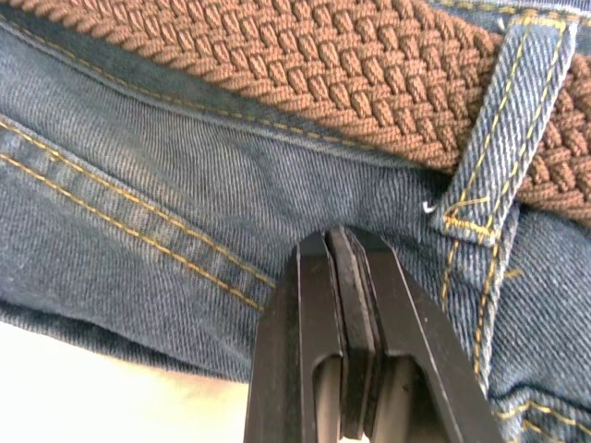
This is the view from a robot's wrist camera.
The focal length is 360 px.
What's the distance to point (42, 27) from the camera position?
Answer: Point (42, 27) sits about 106 millimeters away.
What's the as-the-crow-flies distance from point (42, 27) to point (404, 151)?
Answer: They're about 111 millimeters apart.
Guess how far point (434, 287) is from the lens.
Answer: Close to 84 millimeters.
